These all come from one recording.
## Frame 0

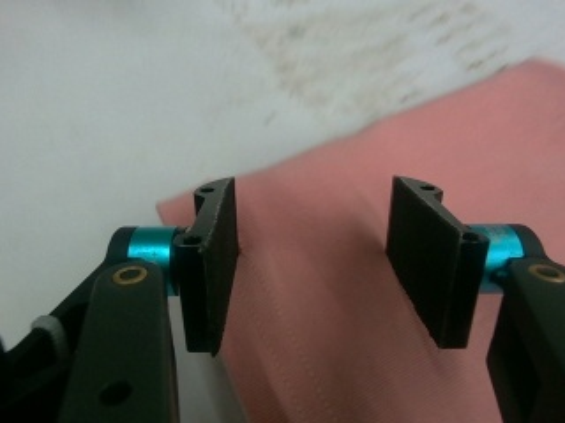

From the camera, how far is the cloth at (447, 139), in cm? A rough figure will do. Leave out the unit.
16
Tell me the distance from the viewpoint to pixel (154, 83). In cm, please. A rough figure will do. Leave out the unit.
17
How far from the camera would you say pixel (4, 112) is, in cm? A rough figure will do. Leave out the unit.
16
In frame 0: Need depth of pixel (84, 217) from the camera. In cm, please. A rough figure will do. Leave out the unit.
13
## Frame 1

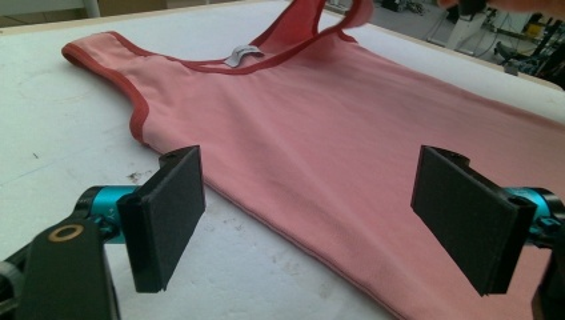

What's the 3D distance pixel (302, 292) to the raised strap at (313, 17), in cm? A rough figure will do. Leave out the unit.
31
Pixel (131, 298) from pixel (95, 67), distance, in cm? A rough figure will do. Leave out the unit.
20
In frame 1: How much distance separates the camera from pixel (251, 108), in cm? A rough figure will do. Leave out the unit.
24
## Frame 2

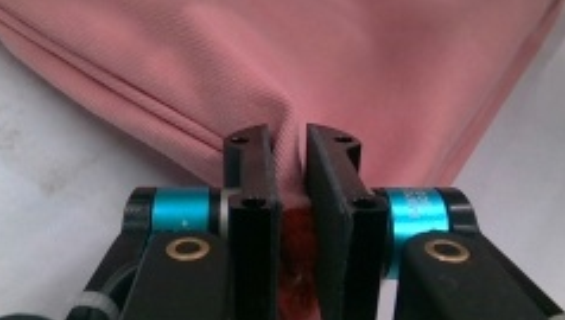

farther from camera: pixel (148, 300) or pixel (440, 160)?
pixel (440, 160)
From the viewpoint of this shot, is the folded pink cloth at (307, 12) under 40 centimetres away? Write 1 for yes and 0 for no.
1
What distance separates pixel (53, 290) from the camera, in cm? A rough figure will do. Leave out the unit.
11
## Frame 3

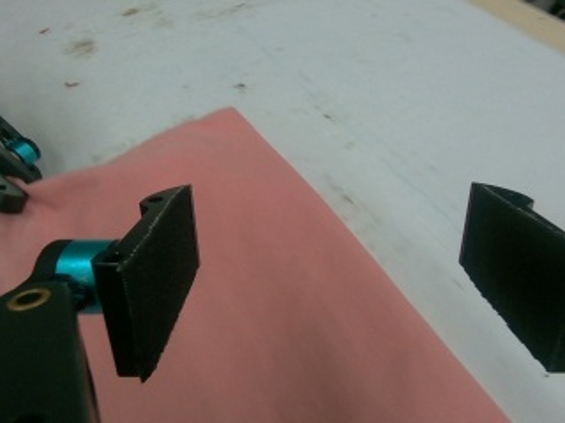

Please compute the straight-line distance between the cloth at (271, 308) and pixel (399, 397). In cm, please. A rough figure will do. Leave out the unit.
7
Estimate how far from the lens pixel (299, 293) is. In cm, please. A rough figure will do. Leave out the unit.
20
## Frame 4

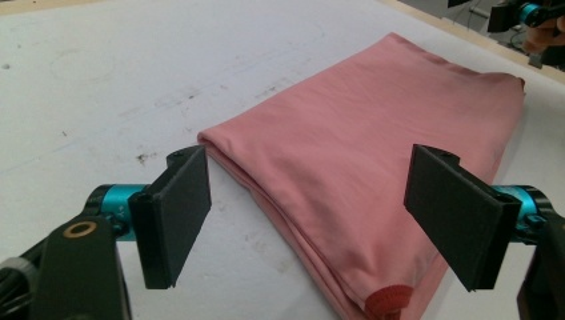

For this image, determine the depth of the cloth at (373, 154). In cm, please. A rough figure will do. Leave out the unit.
24
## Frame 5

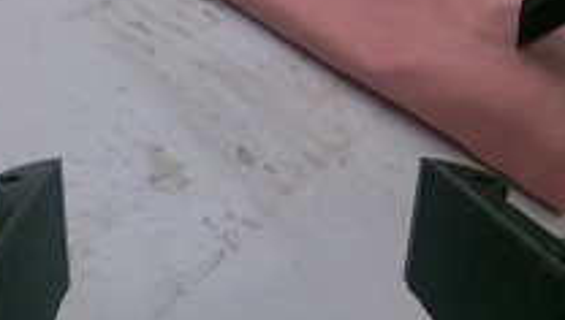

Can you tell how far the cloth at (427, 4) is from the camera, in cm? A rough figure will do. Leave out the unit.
31
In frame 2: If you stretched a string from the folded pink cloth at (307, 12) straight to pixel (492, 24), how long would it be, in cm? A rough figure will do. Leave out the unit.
7
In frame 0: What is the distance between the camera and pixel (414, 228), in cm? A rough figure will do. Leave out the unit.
9
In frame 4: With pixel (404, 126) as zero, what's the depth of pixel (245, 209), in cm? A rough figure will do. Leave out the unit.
-9
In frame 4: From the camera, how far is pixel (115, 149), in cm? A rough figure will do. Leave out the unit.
20
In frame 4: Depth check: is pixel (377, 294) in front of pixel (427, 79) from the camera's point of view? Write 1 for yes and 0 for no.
1
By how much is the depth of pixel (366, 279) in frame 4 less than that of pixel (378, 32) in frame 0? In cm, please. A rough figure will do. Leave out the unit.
4
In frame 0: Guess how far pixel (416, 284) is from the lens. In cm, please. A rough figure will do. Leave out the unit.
9
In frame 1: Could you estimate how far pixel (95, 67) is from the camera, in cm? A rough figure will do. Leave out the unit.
23
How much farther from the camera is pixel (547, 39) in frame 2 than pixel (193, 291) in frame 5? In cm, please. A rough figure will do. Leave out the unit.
6
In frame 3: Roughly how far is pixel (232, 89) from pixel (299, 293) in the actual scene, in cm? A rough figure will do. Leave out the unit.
18
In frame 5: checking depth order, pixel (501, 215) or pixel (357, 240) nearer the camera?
pixel (501, 215)
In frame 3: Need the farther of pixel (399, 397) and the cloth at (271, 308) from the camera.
cloth at (271, 308)
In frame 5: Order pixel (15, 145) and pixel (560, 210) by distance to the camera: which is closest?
pixel (15, 145)
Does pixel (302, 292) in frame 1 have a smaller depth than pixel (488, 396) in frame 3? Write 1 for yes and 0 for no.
1
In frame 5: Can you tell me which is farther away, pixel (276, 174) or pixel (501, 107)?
pixel (501, 107)
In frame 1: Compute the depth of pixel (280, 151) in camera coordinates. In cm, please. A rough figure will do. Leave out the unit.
20
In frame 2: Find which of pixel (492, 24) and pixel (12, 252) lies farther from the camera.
pixel (492, 24)
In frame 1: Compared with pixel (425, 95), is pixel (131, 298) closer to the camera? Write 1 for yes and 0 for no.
1
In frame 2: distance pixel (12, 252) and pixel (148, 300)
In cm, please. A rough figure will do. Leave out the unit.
6
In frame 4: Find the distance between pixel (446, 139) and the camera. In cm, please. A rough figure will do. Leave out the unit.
26
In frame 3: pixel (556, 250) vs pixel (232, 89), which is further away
pixel (232, 89)
